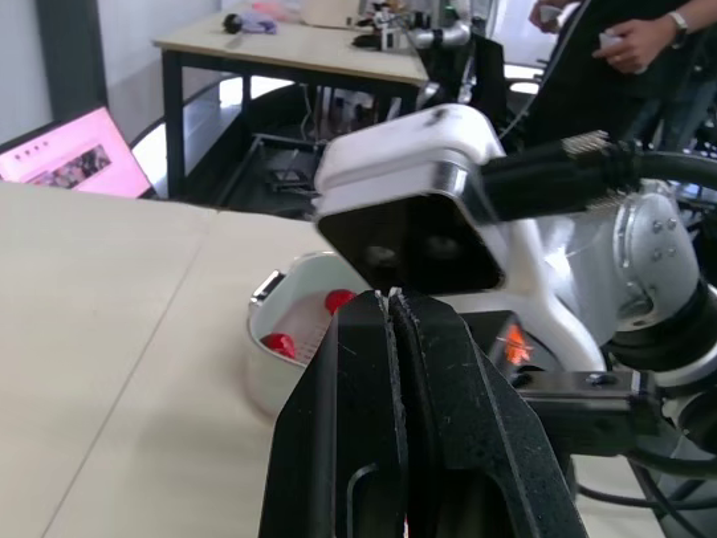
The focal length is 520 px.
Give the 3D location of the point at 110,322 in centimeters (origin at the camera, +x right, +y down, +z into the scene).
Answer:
(-21.7, 4.7, 44.9)

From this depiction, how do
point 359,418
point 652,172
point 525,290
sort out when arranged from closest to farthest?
point 359,418 → point 652,172 → point 525,290

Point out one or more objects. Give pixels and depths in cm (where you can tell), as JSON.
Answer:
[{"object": "person", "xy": [656, 29], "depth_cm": 97.8}, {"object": "white colander", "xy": [297, 334]}]

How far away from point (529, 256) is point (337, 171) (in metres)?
0.058

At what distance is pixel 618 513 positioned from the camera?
37.0cm

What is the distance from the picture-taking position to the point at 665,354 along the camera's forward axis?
261 mm

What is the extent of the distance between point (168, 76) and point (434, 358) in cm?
152.0

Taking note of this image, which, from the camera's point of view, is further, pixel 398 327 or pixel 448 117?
pixel 448 117

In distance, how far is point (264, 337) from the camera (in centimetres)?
37.4

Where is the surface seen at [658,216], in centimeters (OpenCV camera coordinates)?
(12.7, -2.2, 22.4)

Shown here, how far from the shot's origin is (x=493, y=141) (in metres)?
0.132

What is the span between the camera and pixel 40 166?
843mm

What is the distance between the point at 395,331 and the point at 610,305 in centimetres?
15.8

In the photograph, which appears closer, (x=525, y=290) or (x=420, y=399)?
(x=420, y=399)

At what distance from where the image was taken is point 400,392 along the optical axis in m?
0.067

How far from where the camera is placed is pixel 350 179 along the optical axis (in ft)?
0.427

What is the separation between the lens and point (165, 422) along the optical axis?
0.371 m

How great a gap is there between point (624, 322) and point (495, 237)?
0.154 metres
